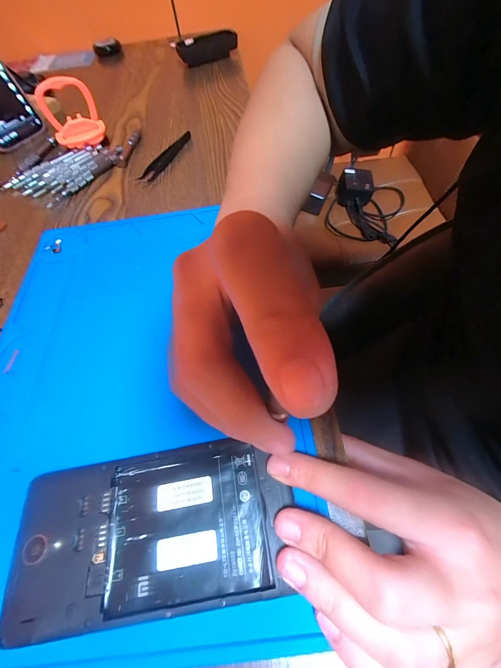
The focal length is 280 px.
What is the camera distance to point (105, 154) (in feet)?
1.154

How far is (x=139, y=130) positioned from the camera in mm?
387

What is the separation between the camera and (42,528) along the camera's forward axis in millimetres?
147

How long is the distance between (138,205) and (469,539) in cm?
36.7

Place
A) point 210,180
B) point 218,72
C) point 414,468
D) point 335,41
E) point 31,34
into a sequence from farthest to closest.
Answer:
point 31,34, point 218,72, point 210,180, point 335,41, point 414,468

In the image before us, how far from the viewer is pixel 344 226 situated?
710 millimetres

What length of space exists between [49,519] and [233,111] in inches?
20.21

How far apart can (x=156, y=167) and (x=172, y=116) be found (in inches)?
5.83

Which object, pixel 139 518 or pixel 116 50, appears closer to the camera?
pixel 139 518

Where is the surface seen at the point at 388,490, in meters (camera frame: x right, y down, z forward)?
(0.065, 0.073, 0.129)

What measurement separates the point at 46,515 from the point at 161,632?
0.273 ft

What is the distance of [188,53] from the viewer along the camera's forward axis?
1.685 ft

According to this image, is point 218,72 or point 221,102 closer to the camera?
point 221,102

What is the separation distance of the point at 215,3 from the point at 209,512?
0.824 metres

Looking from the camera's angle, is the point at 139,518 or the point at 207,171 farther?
the point at 207,171

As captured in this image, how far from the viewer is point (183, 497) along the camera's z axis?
15.3 cm

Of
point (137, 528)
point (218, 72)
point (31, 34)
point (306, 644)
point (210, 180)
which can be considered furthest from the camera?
point (31, 34)

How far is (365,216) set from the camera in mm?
695

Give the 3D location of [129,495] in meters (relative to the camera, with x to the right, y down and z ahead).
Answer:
(-0.068, 0.091, 0.156)

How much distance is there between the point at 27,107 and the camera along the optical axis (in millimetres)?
395

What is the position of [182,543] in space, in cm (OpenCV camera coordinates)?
(-3.5, 10.8, 14.3)

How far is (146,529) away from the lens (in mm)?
147
